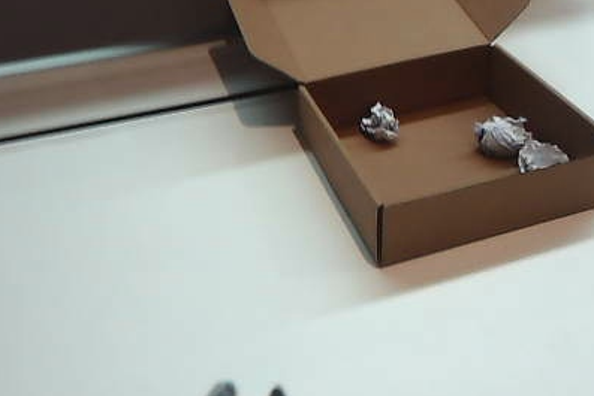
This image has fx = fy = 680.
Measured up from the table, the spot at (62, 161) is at 0.0 centimetres.
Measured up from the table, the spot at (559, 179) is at 4.3 centimetres.
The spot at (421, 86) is 3.0 centimetres above the table.
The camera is 38.2 centimetres above the table.
